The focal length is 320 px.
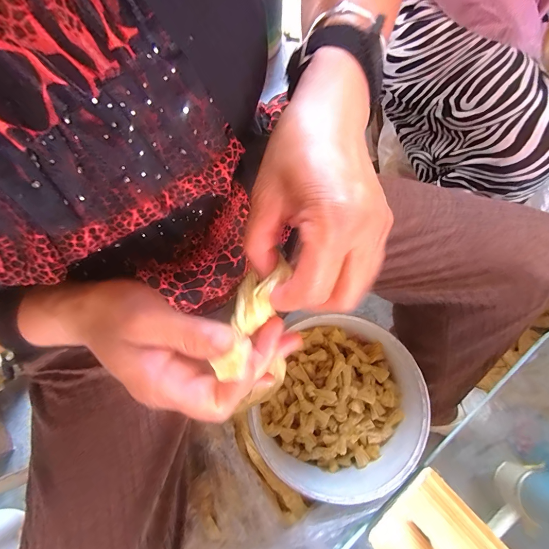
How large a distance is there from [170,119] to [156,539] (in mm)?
371

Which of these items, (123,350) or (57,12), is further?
(123,350)

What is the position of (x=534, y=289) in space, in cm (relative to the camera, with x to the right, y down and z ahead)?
(27.1, 1.5, 33.1)

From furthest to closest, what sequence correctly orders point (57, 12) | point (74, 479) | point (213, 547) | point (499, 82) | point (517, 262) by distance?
1. point (213, 547)
2. point (499, 82)
3. point (517, 262)
4. point (74, 479)
5. point (57, 12)

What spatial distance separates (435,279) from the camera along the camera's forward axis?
0.365m

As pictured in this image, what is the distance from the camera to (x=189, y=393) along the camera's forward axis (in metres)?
0.174

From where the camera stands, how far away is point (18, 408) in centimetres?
73.9

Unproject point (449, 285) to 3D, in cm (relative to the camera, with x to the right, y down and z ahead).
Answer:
(20.1, 1.3, 36.4)

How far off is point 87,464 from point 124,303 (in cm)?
20.9

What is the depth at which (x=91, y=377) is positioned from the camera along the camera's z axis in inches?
12.47

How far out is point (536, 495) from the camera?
0.506 meters

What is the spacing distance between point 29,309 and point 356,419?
48.2cm

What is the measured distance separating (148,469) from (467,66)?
60.4 cm

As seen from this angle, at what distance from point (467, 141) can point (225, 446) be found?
0.557 meters

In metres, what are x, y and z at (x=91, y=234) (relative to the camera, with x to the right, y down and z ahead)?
(-0.109, -0.024, 0.190)

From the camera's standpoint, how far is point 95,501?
281 mm

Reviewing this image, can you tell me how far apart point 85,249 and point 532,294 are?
1.379 feet

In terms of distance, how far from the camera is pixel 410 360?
48.0cm

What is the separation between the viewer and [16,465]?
0.671m

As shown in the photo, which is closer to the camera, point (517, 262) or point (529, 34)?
point (517, 262)

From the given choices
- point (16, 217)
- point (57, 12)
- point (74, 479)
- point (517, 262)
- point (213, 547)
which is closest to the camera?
point (57, 12)

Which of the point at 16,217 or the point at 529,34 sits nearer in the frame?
the point at 16,217

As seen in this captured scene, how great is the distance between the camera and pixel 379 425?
21.53 inches
